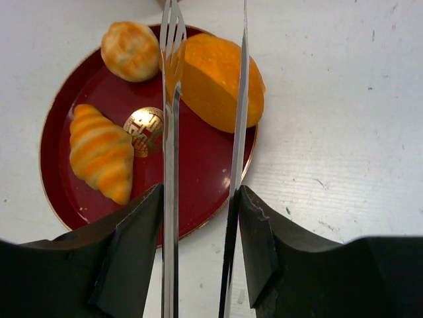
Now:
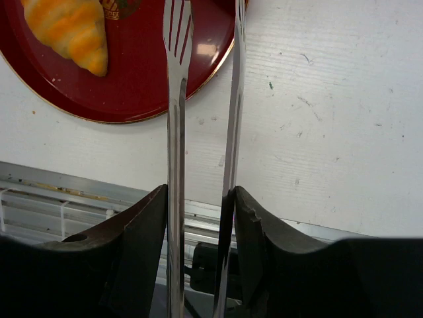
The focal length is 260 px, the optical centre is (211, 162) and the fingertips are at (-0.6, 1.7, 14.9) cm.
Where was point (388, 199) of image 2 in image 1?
out of view
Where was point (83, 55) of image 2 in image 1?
[109, 186]
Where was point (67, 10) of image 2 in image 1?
[103, 150]
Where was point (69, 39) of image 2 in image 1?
[100, 173]
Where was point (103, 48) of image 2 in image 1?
[128, 180]
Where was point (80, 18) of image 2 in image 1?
[113, 156]
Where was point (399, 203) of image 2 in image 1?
out of view
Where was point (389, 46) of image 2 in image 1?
[404, 168]
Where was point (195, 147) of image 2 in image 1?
[212, 279]
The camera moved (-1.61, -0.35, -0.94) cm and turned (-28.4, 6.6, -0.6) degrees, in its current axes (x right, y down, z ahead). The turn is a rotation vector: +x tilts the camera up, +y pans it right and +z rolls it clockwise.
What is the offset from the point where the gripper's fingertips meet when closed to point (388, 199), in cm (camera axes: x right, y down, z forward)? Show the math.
In image 1: out of view, so can't triangulate
Depth ≈ 29.7 cm
Right of the camera ≈ 20.6 cm
Down from the camera ≈ 4.3 cm
From the fingertips = (right, down, depth) − fingertips = (20.6, 4.3, 29.7) − (-0.6, 1.7, 14.9) = (21.2, 2.6, 14.8) cm
Between the fingers? no
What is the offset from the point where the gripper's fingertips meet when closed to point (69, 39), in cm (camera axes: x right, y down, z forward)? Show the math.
In image 1: (100, 173)
Lens distortion: small
Corrected for the turn = (100, 173) rotated by (28.4, -6.6, 0.6) degrees = (47, 30)
Parallax in x = 47 − 69 = -22 px
Pixels from centre = 47 − 211 = -164 px
Depth = (focal length × move right − pixels from centre × move ahead) ÷ parallax = (260 × (-1.61) − (-164) × (-0.94)) ÷ (-22) = (-418.6 − 154.16) ÷ (-22) = -572.76 ÷ (-22) = 26.0 cm
Right of the camera ≈ -14.5 cm
Down from the camera ≈ -12.5 cm
From the fingertips = (right, down, depth) − fingertips = (-14.5, -12.5, 26.0) − (-0.6, 1.7, 14.9) = (-13.9, -14.2, 11.1) cm
Between the fingers? no
